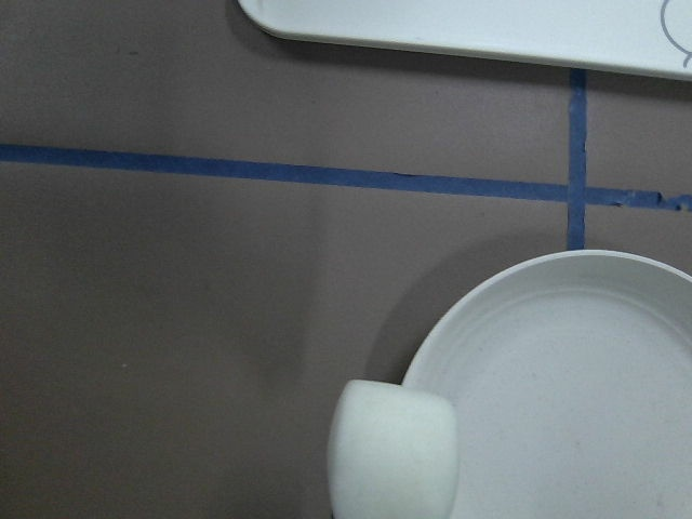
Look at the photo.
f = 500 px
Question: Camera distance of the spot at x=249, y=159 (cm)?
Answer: 28.2 cm

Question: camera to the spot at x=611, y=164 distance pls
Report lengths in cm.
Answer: 28.6 cm

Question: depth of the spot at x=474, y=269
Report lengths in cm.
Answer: 27.7 cm

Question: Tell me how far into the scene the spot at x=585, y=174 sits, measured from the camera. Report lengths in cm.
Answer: 28.5 cm

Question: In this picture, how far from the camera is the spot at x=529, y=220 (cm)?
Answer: 28.1 cm

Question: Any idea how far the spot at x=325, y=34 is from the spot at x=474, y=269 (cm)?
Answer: 15.6 cm

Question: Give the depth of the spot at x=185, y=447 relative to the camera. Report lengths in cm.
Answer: 26.4 cm

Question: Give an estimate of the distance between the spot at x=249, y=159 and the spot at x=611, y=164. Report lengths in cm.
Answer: 20.5 cm

